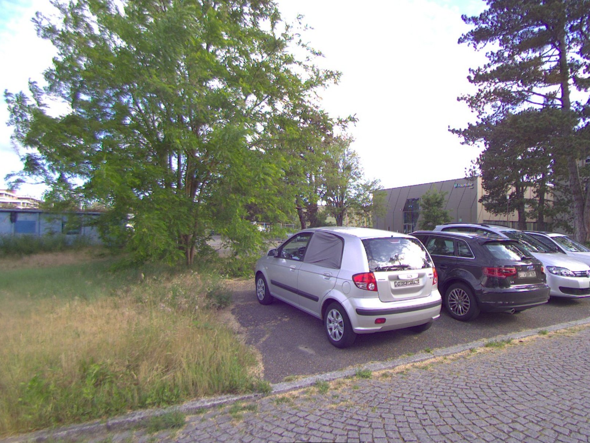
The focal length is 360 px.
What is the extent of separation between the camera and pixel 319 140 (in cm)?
922

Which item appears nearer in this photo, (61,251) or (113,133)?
(113,133)

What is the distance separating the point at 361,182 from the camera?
4843 cm

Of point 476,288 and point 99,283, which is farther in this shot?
point 99,283

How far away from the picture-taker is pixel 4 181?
37.0ft

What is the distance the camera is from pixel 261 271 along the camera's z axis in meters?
6.61

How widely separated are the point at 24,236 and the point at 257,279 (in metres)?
10.5

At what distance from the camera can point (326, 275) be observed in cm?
487

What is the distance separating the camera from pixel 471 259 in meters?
5.81

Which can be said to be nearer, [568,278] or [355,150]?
[568,278]

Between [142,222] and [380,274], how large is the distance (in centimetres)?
439

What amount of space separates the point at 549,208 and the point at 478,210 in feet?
61.8

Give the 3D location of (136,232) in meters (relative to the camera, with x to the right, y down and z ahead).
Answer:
(-2.79, 0.19, 6.64)

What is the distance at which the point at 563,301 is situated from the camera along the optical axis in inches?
291

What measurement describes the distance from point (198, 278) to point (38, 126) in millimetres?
4328

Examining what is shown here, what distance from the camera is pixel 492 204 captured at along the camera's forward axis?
4485 centimetres

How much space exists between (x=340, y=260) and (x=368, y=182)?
42652 mm

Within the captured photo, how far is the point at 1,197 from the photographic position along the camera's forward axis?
16.1 metres

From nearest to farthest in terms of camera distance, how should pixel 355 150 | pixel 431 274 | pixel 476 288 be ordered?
pixel 431 274
pixel 476 288
pixel 355 150

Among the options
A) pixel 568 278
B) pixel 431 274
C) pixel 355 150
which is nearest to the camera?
pixel 431 274

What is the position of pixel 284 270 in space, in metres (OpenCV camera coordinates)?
(-0.16, 0.75, 5.87)

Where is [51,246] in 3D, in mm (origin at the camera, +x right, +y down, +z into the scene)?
(-8289, 821, 13032)

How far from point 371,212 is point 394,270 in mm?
46595
